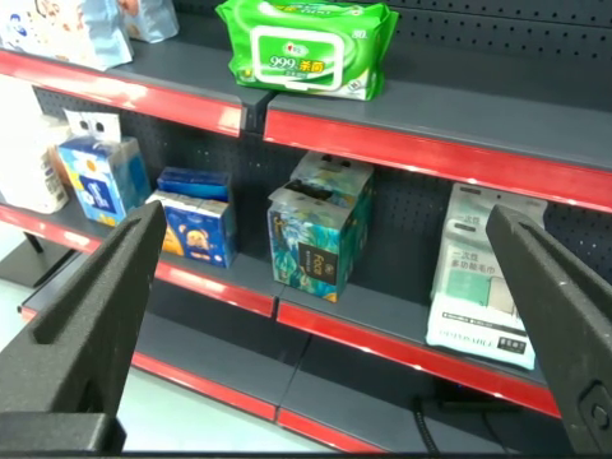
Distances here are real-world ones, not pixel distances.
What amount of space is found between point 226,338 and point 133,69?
0.71 metres

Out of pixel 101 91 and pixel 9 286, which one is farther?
pixel 9 286

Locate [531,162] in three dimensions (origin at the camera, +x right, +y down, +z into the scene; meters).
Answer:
(0.237, -0.070, 0.445)

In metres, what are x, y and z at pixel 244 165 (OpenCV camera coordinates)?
(-0.134, -0.141, 0.924)

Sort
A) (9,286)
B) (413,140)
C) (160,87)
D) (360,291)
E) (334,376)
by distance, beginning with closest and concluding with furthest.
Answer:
1. (413,140)
2. (160,87)
3. (360,291)
4. (334,376)
5. (9,286)

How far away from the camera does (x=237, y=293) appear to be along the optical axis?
0.79 metres

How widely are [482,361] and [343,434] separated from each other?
0.40 metres

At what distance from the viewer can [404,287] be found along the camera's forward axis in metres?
0.80

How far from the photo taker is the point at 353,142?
500 mm

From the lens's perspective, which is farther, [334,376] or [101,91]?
[334,376]

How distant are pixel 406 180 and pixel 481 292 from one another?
25.0 cm

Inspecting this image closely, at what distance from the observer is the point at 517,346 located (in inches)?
26.76

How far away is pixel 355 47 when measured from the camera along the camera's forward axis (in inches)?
19.17

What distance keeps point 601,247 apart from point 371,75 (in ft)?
1.86

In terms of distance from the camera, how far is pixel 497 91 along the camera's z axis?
56.1 centimetres

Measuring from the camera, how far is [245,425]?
1.01m

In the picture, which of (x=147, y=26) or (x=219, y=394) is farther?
(x=219, y=394)

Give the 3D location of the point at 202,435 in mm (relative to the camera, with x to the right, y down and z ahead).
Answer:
(-248, 495, 998)

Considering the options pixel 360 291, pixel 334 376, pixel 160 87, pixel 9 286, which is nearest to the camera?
pixel 160 87

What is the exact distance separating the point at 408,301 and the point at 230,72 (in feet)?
1.64

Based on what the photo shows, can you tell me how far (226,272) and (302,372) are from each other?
0.37 metres

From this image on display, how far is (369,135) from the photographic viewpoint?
49.1 centimetres

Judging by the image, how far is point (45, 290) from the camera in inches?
45.78
